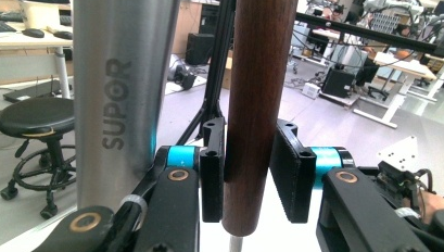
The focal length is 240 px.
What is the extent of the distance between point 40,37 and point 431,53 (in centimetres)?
179.5

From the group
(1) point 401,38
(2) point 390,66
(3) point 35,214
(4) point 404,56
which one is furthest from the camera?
(4) point 404,56

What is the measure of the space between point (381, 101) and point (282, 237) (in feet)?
12.89

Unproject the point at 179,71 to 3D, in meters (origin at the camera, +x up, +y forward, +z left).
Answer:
(0.599, 2.586, 0.463)

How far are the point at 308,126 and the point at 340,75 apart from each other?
1132 mm

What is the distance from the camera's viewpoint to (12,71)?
1503mm

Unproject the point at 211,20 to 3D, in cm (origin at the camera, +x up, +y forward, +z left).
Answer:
(159.8, 359.4, 16.5)

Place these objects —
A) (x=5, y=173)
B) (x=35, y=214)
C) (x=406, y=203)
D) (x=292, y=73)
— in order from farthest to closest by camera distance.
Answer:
(x=292, y=73)
(x=5, y=173)
(x=35, y=214)
(x=406, y=203)

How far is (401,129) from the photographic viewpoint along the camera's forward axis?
9.266 feet

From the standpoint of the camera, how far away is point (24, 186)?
3.382 ft

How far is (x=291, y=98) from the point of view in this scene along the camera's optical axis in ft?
9.89

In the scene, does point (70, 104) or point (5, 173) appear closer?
point (70, 104)

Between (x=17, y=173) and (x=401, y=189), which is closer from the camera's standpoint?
(x=401, y=189)

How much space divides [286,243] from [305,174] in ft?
1.44

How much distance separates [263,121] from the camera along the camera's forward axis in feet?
0.28

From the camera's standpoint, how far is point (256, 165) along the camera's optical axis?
94 mm

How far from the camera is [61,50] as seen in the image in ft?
5.20

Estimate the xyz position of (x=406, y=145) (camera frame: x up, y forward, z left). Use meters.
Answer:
(-0.035, 0.428, -0.342)

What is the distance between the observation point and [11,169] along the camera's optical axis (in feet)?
4.13

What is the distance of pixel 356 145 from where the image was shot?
2235 mm

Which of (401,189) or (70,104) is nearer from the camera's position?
(401,189)

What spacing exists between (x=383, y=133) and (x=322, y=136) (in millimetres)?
927

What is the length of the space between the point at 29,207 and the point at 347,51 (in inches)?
139.31
